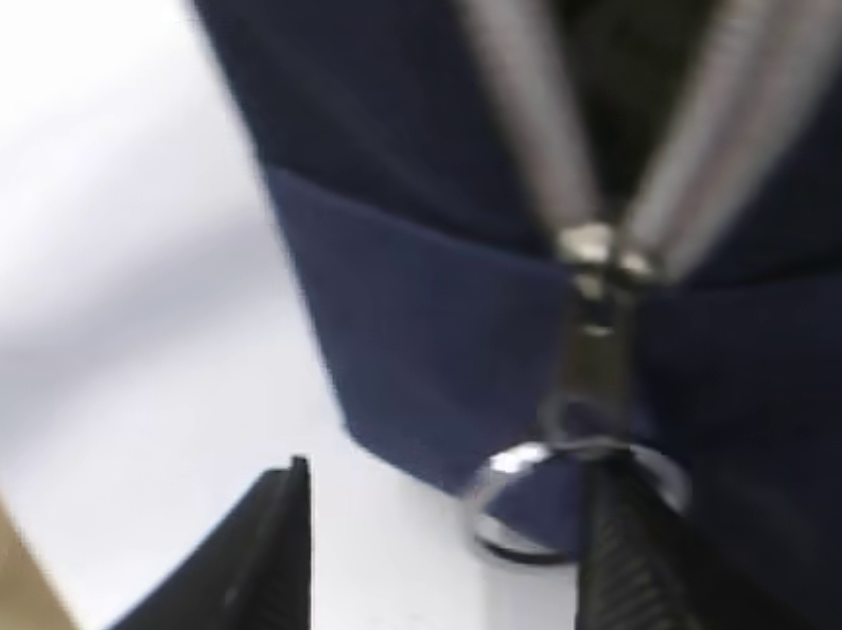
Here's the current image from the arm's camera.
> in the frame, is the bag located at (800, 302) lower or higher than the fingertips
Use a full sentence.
In the frame, the bag located at (800, 302) appears higher than the fingertips.
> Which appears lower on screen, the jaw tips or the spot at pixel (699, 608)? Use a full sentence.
The spot at pixel (699, 608) is lower in the picture.
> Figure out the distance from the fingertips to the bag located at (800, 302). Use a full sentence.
Measured from the fingertips, the bag located at (800, 302) is 52 millimetres away.
